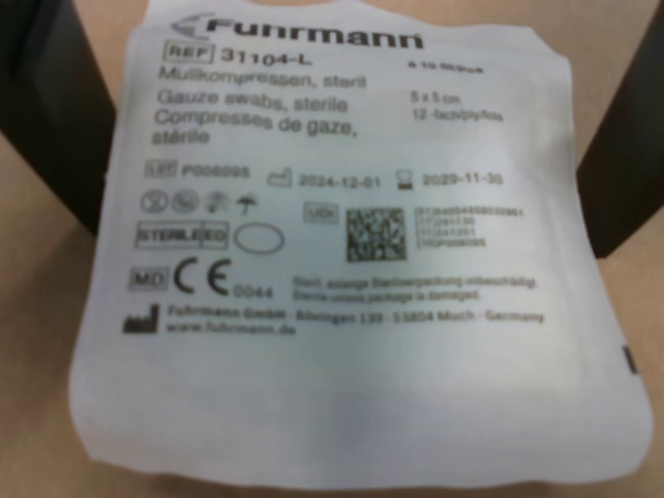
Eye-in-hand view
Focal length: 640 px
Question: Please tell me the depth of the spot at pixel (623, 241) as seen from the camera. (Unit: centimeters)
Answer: Its depth is about 11.0 centimeters.

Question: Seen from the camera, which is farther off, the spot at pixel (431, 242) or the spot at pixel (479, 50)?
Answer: The spot at pixel (479, 50) is further.

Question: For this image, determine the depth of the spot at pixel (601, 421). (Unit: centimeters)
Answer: It's roughly 8.1 centimeters from the lens.

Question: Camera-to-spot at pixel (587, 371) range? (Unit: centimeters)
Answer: I'd say 8.3 centimeters.

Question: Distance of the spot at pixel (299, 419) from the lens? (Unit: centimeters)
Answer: That's 7.8 centimeters.

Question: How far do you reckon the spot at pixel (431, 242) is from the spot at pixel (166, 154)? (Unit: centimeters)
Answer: My estimate is 3.9 centimeters.

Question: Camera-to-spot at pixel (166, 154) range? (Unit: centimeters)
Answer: Approximately 9.1 centimeters.

